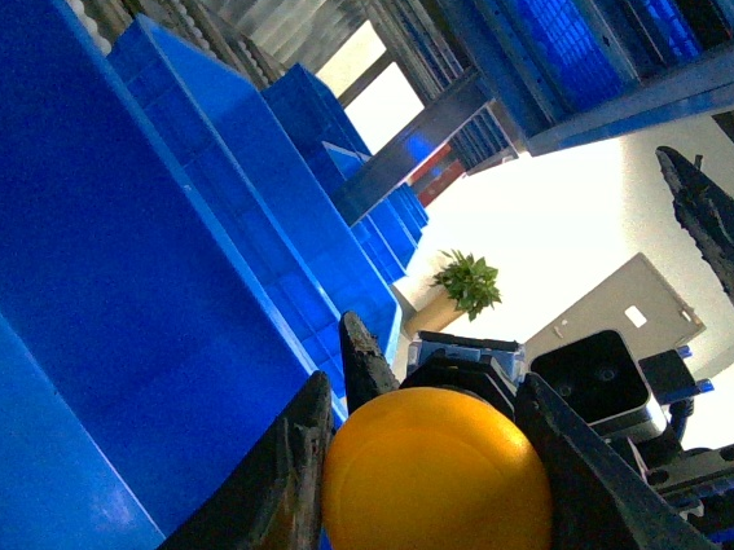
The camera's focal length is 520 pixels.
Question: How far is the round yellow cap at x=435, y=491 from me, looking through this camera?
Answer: 7.8 cm

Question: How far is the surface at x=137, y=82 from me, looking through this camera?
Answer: 53.7 cm

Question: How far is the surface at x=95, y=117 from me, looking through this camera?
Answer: 34.4 cm

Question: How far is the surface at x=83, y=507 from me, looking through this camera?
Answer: 33.6 cm

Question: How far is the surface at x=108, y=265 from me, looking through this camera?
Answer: 36.4 cm

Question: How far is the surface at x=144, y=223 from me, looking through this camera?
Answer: 35.4 cm

